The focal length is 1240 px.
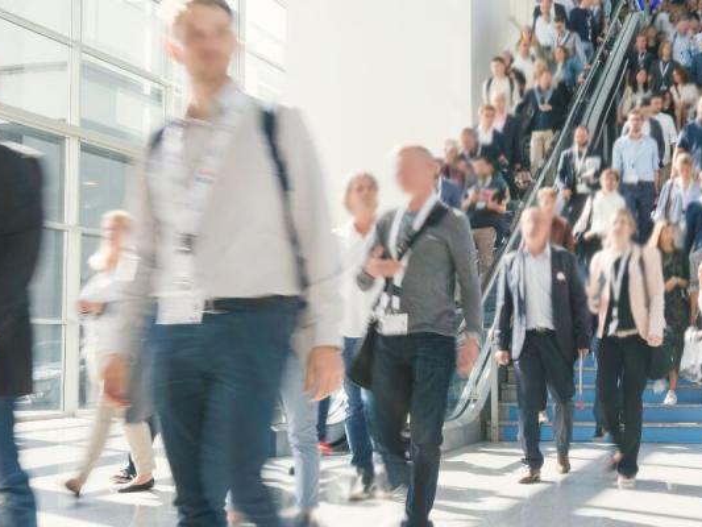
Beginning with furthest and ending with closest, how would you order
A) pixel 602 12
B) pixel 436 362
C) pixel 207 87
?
pixel 602 12 > pixel 436 362 > pixel 207 87

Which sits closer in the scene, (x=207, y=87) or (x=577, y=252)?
(x=207, y=87)

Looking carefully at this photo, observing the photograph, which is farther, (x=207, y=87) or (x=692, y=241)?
(x=692, y=241)

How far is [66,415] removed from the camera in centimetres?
1481

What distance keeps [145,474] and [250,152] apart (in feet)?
15.3

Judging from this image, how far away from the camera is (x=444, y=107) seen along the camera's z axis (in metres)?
17.3

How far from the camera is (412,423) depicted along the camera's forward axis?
16.4 ft

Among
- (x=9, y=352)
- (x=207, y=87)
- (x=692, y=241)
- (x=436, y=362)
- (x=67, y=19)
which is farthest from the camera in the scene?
(x=67, y=19)

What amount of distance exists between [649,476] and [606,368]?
2.43 ft

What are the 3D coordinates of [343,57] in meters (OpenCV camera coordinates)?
(-0.10, -2.90, 17.57)

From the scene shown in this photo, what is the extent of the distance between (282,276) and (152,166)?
1.24 ft

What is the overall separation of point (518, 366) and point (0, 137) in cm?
432

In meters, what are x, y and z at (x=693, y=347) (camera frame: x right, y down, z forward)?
(2.32, 0.57, 8.24)

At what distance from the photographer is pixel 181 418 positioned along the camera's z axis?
8.03 feet

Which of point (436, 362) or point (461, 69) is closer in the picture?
point (436, 362)

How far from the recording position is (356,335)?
664cm

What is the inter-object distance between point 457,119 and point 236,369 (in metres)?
15.1

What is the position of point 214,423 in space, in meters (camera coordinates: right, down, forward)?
(-0.26, 0.31, 2.42)

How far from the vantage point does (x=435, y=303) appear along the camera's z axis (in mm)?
5175

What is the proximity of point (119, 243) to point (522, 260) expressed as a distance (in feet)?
7.61

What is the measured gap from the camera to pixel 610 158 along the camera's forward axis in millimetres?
14856

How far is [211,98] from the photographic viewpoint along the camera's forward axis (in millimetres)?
2555

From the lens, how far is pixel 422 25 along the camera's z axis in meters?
17.4
